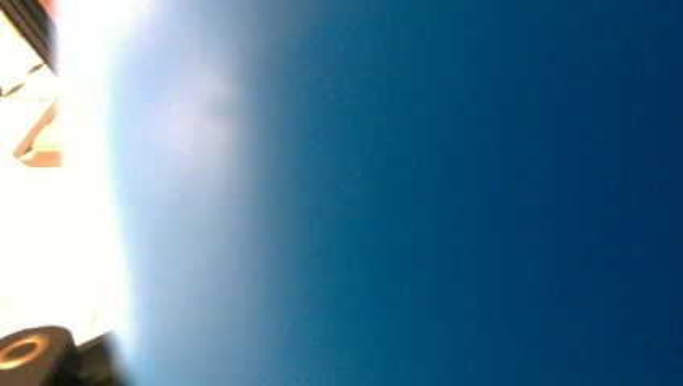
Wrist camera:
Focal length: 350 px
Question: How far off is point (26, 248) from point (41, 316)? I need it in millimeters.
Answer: 83

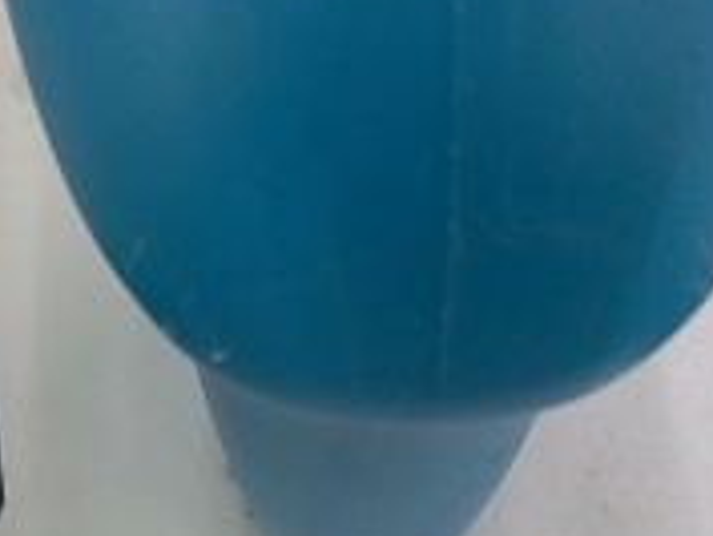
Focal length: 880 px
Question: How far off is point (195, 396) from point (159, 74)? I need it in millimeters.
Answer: 159

